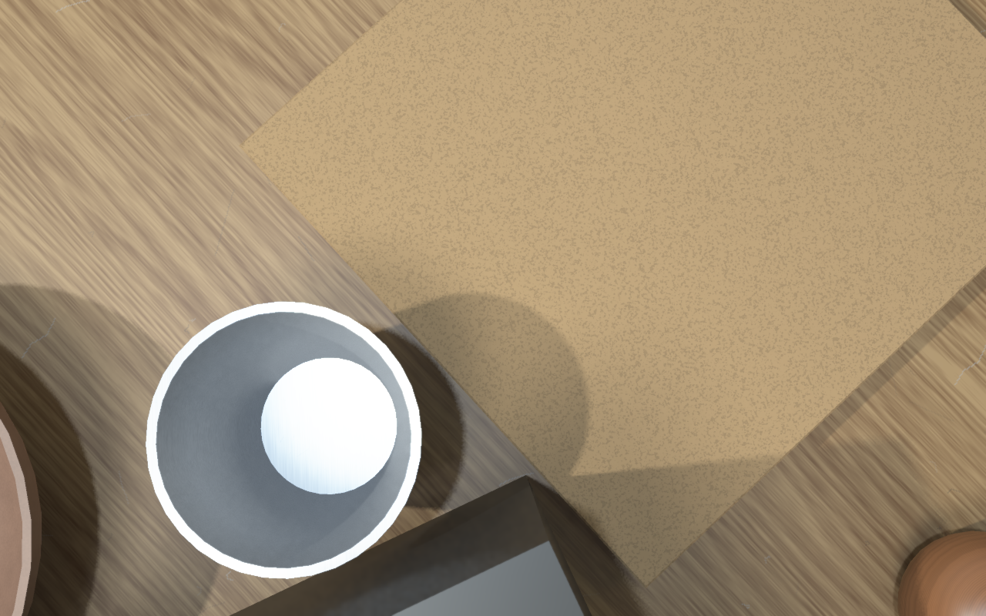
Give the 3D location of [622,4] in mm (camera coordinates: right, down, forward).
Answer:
(50, -116, 408)

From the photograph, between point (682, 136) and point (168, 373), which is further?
point (682, 136)

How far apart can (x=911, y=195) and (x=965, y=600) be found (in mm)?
148

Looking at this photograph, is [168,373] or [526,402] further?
[526,402]

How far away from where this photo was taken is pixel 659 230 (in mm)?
402

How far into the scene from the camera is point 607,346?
39.9 cm

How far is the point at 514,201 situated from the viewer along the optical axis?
40.3 cm

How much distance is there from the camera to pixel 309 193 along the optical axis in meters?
0.40

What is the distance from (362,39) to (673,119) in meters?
0.12

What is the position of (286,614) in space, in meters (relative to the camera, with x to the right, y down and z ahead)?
(-0.066, 0.098, 0.340)

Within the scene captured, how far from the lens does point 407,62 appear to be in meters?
0.41

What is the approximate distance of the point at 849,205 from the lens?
0.40m

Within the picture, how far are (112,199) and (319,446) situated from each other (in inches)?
5.10

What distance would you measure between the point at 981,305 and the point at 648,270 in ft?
0.45

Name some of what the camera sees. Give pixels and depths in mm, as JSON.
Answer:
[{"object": "cup", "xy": [283, 440], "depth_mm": 416}]

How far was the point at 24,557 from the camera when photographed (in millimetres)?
352

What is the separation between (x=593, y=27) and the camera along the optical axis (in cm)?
40.7

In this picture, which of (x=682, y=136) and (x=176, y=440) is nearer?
(x=176, y=440)
